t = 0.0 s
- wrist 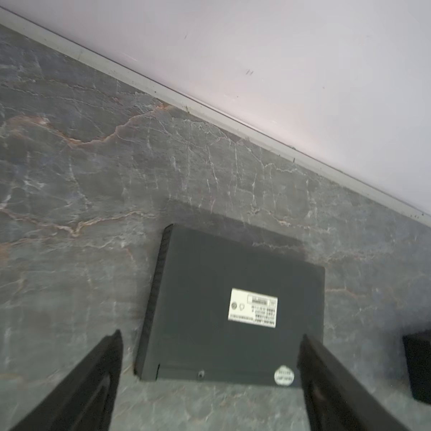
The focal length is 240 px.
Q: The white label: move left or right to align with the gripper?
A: Left
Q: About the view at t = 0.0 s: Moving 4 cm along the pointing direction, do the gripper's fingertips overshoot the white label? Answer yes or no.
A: No
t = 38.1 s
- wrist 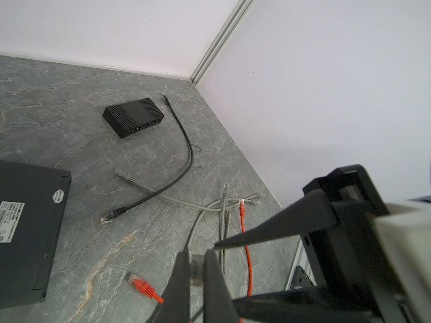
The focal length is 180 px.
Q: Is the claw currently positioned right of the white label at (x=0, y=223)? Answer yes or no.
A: Yes
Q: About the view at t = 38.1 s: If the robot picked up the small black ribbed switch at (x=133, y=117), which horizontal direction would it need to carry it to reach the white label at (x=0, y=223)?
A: Left
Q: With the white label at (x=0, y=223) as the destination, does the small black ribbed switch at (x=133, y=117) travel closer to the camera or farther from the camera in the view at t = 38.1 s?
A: Closer
